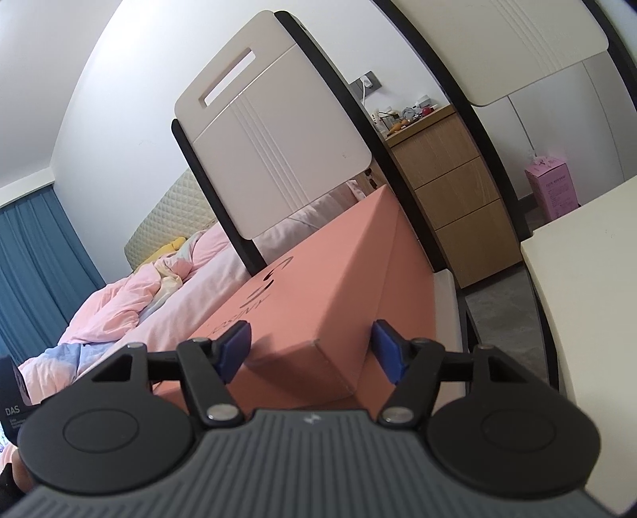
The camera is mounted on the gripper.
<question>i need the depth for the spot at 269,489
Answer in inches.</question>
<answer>1.4 inches</answer>
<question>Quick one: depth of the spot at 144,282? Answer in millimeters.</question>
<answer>926 millimeters</answer>
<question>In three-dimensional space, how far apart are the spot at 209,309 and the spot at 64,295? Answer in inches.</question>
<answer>112.0 inches</answer>
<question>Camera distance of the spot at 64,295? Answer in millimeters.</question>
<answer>2187 millimeters</answer>
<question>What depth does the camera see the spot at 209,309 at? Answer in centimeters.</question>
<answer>47.8 centimeters</answer>
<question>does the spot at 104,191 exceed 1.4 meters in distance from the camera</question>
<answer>Yep</answer>
